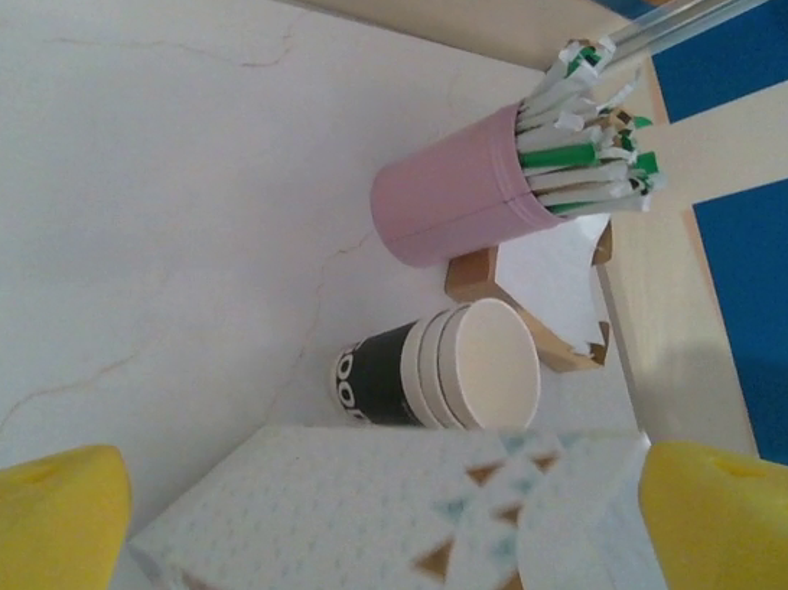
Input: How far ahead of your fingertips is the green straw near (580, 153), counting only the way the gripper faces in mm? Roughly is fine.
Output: 284 millimetres
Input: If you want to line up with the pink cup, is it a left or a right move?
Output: right
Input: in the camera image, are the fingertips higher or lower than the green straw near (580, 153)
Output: lower
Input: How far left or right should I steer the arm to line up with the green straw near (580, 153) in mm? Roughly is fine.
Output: 127 millimetres to the right
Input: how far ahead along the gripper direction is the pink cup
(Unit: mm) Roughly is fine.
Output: 355 millimetres
